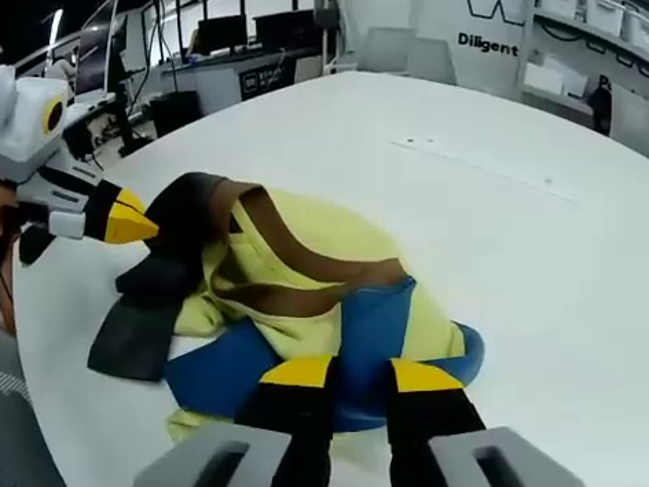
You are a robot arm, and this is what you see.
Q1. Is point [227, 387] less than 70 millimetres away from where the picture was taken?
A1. No.

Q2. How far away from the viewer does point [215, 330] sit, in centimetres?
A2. 19.4 centimetres.

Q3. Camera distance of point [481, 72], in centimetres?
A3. 185.1 centimetres.

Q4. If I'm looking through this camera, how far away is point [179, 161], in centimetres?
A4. 42.1 centimetres.

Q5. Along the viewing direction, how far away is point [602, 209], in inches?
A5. 10.7 inches.

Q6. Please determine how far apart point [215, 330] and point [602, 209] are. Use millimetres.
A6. 495 millimetres.

